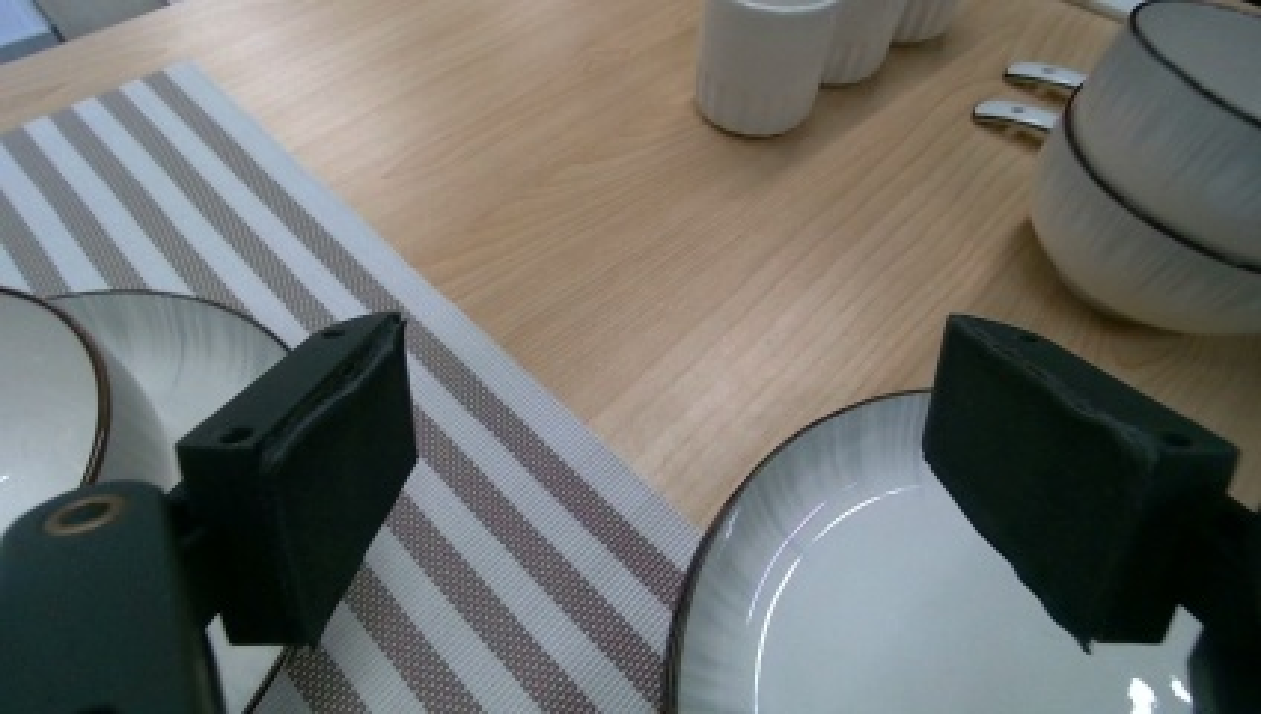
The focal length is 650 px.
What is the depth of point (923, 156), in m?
0.32
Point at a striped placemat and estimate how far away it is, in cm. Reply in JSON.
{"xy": [507, 608], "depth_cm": 19.6}
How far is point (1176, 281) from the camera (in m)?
0.21
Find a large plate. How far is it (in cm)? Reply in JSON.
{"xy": [860, 611], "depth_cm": 18.4}
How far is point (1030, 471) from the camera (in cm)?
8.3
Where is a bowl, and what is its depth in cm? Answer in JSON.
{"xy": [1143, 275], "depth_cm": 22.0}
